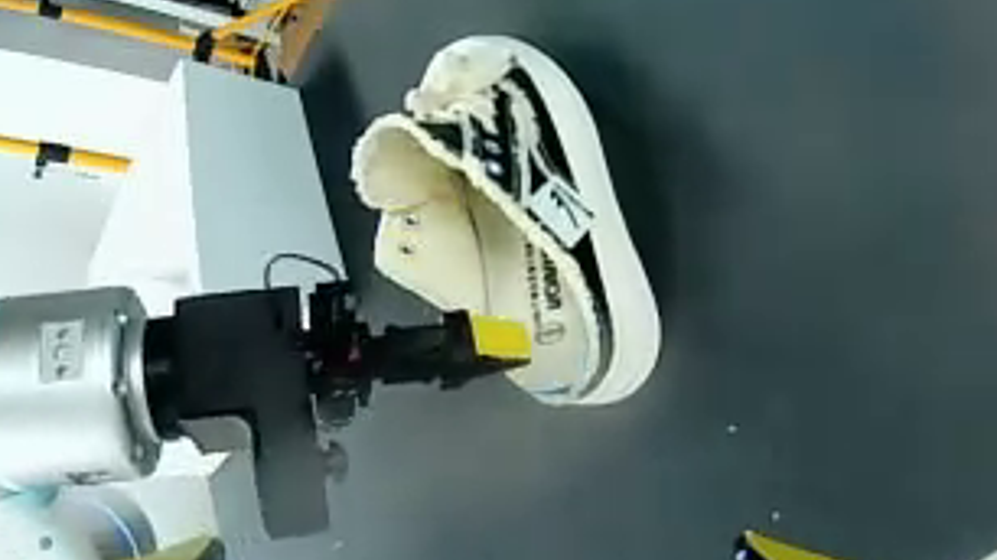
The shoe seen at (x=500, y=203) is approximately fourteen centimetres in width.
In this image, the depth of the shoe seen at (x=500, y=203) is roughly thirty-five centimetres.
